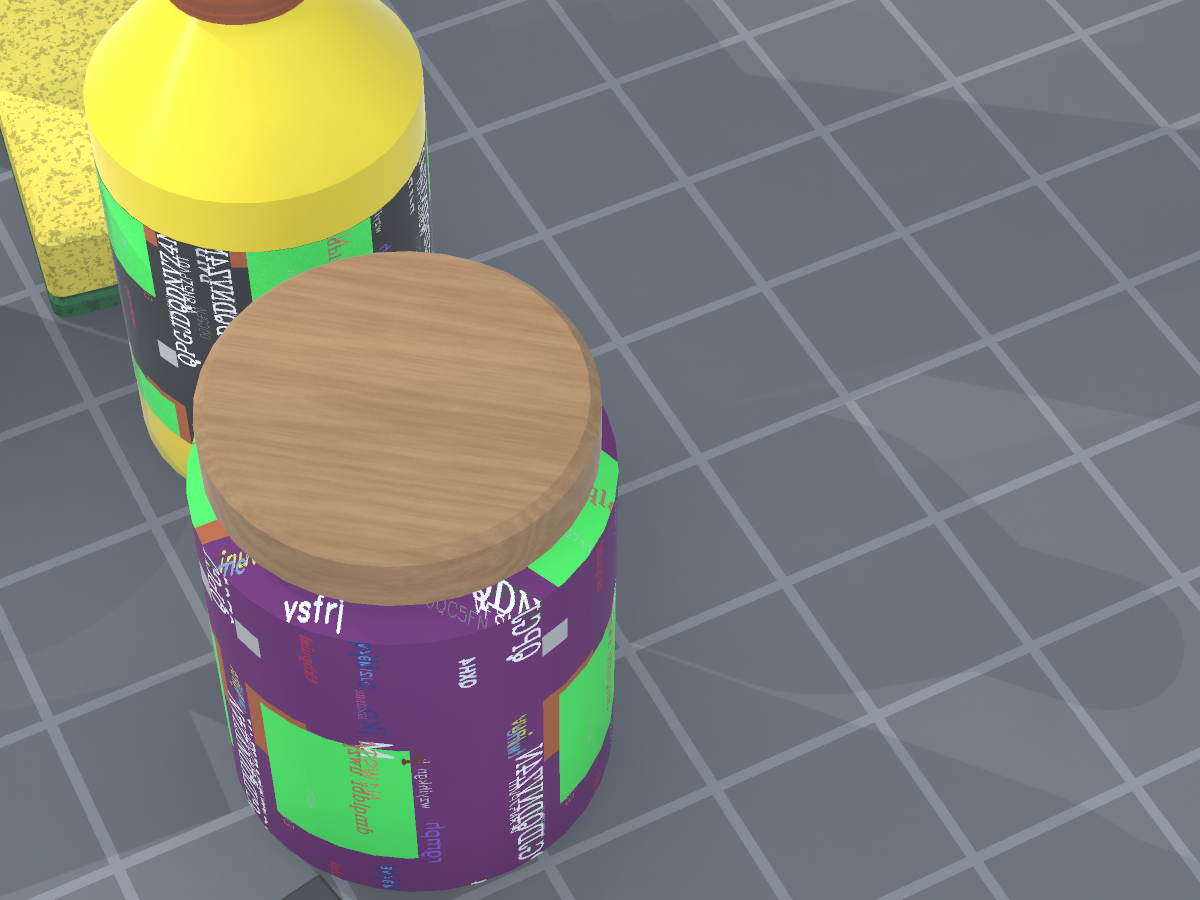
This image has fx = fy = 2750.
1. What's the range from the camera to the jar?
~0.449 m
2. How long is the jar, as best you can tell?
~0.124 m
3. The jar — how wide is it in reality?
~0.073 m
